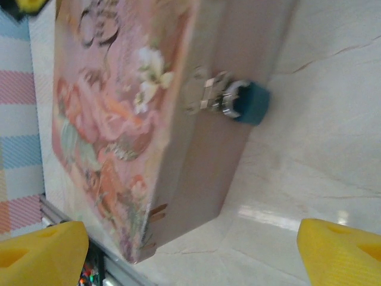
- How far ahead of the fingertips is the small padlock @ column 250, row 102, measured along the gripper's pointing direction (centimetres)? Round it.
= 7
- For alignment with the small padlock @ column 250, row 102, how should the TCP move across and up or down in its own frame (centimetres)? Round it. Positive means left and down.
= (-3, -3)
